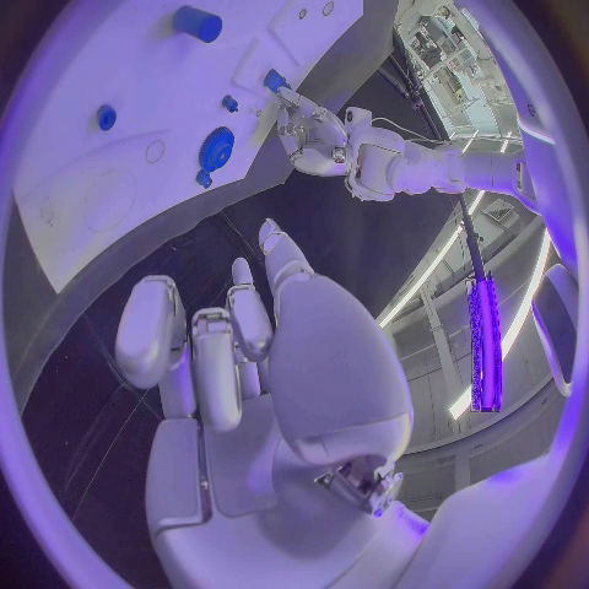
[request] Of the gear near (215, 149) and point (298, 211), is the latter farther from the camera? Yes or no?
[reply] Yes
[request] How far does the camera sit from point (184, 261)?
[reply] 72.3 cm
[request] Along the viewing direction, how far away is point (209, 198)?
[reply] 30.4 cm
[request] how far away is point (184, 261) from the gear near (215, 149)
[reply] 67.9 cm
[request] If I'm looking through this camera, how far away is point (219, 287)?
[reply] 84.1 cm
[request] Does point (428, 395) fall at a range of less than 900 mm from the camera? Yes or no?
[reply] No
